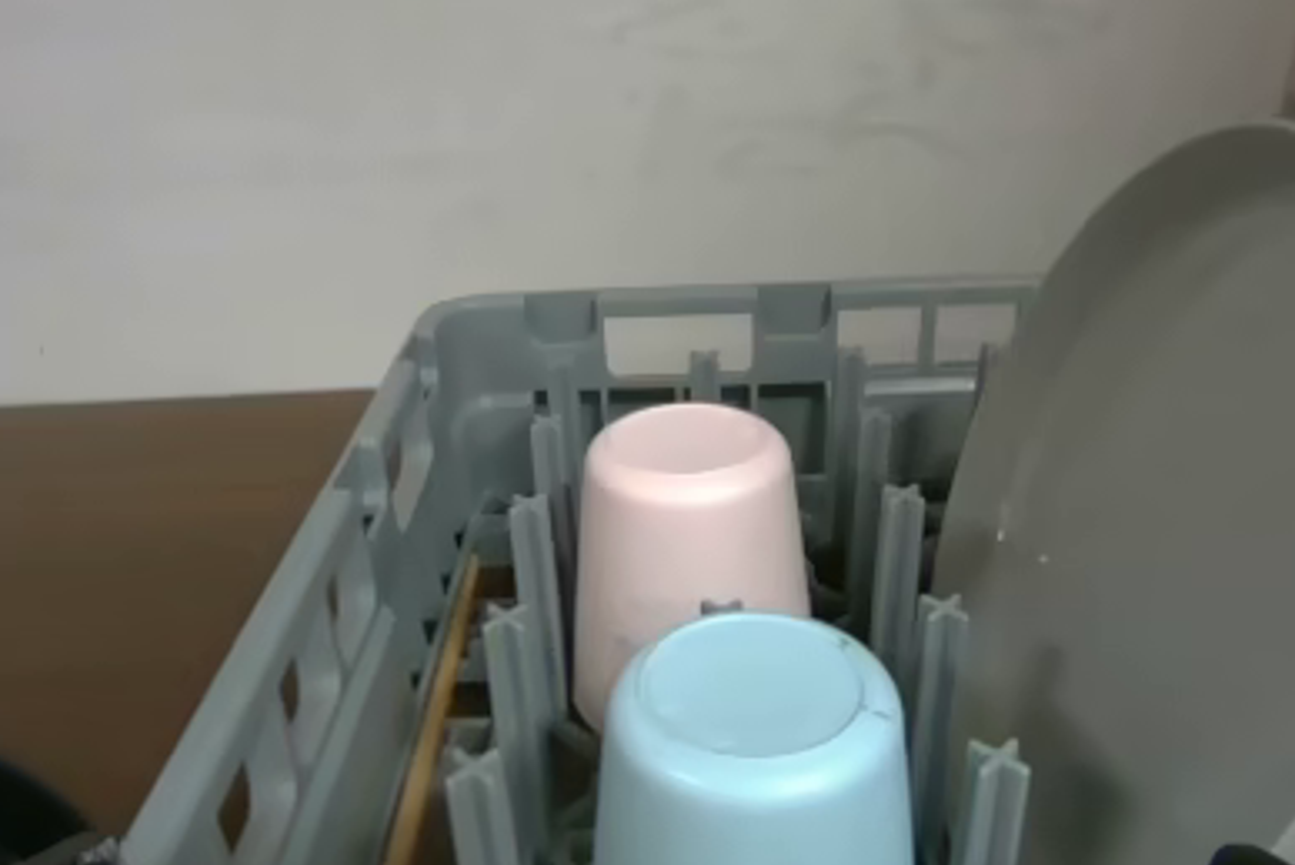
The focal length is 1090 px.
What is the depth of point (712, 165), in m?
0.572
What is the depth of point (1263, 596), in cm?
22.4
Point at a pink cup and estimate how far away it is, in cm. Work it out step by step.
Location: (692, 539)
Opposite edges: (579, 566), (802, 566)
Size in pixels = 802 - 579 = 223 px
Real size ≈ 6.3 cm
Distance from the camera = focal length * real size / size in pixels = 1090 * 6.3 / 223 = 30.8 cm
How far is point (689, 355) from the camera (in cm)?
46.0
